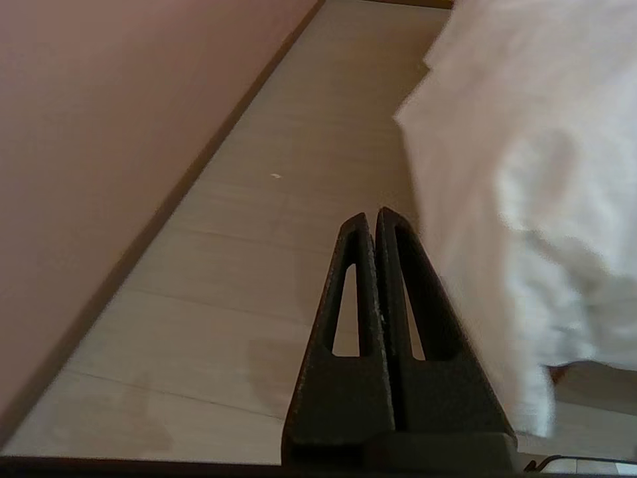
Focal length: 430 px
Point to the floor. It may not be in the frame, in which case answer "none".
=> (282, 198)
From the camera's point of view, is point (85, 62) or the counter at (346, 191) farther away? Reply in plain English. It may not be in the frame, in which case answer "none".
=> none
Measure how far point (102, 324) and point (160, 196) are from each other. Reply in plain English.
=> Estimated: 12.7 inches.
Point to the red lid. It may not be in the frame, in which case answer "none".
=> none
